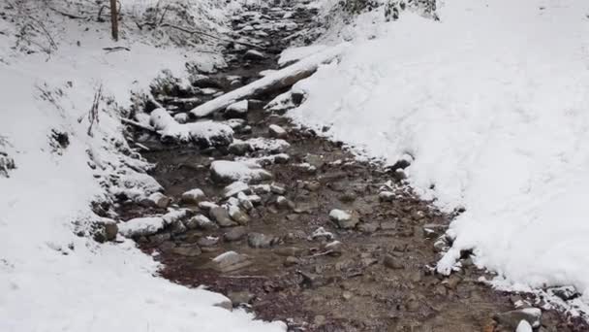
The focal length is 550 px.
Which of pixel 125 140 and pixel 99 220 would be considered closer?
pixel 99 220

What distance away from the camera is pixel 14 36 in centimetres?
1047

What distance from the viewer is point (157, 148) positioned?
10.1 meters

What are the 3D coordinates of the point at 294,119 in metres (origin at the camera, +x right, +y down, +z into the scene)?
(0.01, -0.93, 11.09)

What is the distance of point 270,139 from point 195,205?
8.83 feet

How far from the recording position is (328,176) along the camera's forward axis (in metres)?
8.96

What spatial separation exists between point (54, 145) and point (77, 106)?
1.83 metres

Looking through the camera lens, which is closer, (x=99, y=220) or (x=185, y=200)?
(x=99, y=220)

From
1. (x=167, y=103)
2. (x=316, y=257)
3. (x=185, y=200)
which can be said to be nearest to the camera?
(x=316, y=257)

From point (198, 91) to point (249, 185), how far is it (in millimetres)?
4917

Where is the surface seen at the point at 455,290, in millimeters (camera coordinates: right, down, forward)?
(1806, 1394, 6125)

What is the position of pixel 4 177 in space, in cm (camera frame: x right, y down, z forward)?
(-342, 13, 645)

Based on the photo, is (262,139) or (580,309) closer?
(580,309)

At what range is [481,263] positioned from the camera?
21.1ft

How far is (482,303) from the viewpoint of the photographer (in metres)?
5.88

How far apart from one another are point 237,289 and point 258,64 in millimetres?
9233

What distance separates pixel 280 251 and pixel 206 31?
11.0 meters

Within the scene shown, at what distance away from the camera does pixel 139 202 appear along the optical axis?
7973 millimetres

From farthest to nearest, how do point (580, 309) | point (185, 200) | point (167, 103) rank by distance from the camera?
point (167, 103)
point (185, 200)
point (580, 309)

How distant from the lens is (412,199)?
808 cm

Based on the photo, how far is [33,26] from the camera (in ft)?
37.5

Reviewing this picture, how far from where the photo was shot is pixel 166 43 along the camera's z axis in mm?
14242

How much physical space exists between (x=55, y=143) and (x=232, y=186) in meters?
2.62
